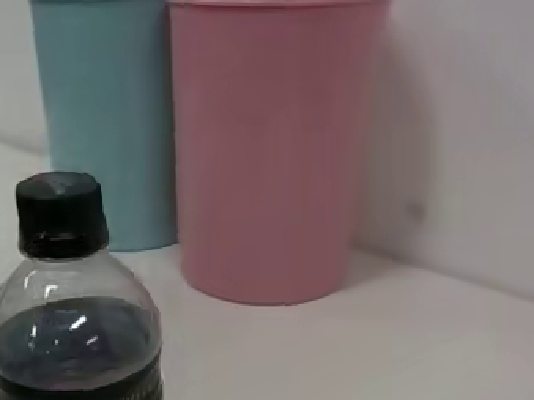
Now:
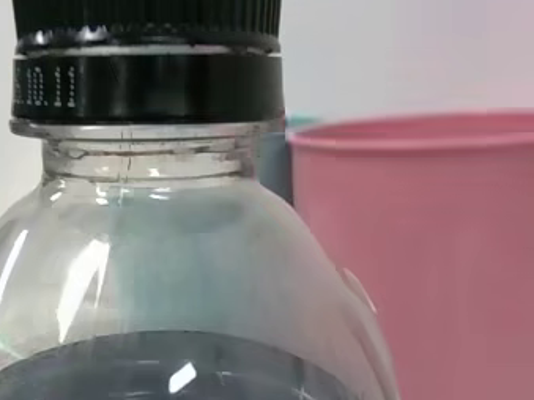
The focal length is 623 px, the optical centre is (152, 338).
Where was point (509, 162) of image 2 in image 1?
[298, 18]
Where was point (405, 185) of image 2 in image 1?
[233, 32]
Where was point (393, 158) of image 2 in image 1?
[225, 11]
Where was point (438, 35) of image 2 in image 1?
out of view
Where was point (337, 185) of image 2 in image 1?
[193, 32]
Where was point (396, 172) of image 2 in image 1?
[228, 22]
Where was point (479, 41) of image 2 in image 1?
out of view
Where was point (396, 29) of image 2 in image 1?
out of view
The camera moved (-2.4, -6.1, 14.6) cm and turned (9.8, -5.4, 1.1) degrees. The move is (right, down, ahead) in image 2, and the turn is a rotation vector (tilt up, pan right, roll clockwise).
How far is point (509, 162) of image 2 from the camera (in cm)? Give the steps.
In image 1: (298, 18)
Lens distortion: too large to triangulate
Depth ≈ 25.8 cm
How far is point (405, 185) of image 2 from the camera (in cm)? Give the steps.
In image 1: (233, 32)
Lens distortion: small
Corrected for the turn = (233, 32) rotated by (-9.8, 5.4, -1.1) degrees = (282, 150)
Disparity in x = 282 − 405 = -123 px
Pixels from centre = 282 − 152 = 130 px
Depth = (focal length × move right − pixels from centre × move ahead) ÷ disparity = (623 × (-2.4) − 130 × 14.6) ÷ (-123) = (-1495.2 − 1898) ÷ (-123) = -3393.2 ÷ (-123) = 27.6 cm
